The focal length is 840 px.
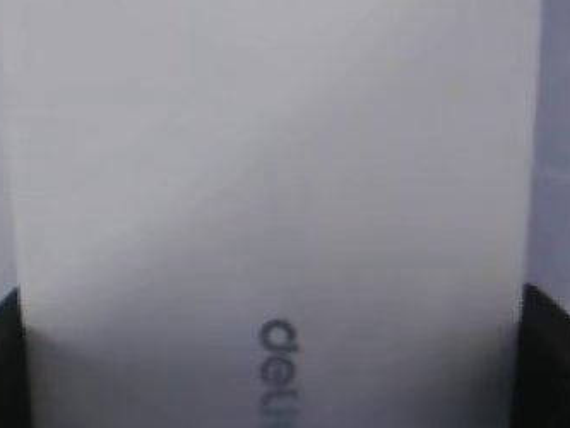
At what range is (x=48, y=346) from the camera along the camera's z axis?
10.4cm

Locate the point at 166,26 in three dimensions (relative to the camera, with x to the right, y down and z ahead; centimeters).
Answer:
(-1.3, -2.1, 9.2)

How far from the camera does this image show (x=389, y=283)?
10.2 cm

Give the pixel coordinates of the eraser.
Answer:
[267,86]

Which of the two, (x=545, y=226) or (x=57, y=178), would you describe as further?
(x=545, y=226)

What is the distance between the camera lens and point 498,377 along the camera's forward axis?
10.7 cm

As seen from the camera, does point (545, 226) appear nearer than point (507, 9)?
No

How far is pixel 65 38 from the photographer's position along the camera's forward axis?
92mm

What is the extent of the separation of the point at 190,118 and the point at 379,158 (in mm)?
22

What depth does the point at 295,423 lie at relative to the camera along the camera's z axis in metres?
0.107

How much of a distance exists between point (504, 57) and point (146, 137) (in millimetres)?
42

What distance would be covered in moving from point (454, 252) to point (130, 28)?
0.151 feet

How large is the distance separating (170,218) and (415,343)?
3.4 centimetres

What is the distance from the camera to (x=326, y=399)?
0.106 metres

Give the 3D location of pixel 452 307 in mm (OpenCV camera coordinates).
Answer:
(20, 11, 103)

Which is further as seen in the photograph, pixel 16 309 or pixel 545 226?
pixel 545 226

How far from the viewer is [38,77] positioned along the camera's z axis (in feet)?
0.307

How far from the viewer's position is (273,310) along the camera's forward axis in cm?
10.2
